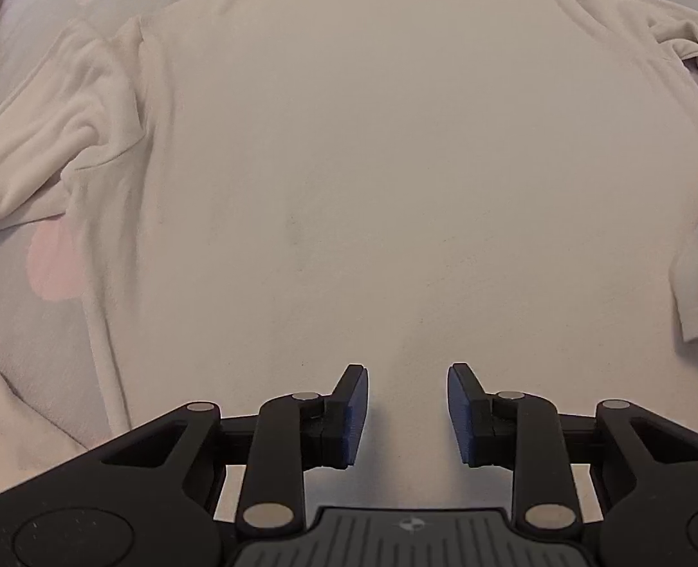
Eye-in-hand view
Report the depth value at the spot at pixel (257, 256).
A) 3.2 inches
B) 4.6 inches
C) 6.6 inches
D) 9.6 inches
D

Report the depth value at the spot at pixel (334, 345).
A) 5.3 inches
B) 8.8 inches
B

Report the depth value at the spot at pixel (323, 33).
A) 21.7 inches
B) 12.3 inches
B

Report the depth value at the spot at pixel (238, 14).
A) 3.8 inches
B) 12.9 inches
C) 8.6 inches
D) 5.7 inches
B

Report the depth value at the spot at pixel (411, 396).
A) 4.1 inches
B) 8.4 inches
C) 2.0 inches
B

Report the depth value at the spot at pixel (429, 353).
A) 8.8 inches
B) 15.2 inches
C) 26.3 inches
A

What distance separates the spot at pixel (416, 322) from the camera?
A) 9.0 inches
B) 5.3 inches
A

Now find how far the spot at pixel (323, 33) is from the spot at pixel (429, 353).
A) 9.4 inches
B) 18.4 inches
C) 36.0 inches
A

